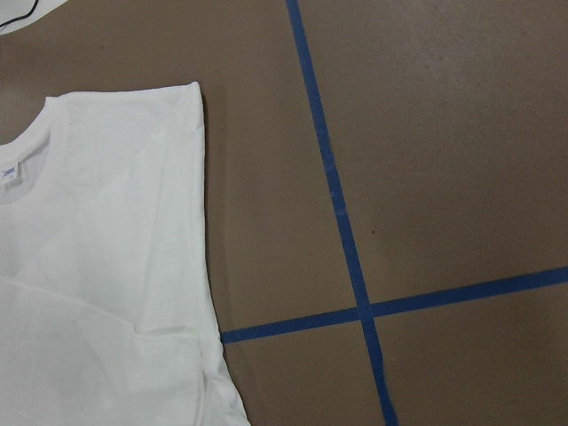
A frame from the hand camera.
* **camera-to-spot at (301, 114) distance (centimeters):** 34.7
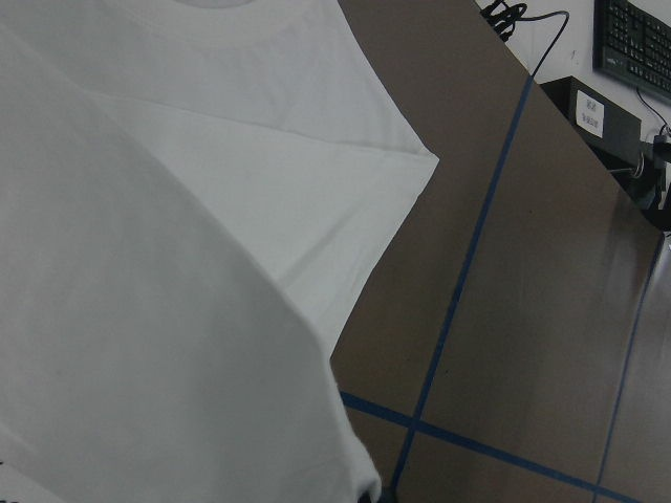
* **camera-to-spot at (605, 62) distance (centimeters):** 83.8
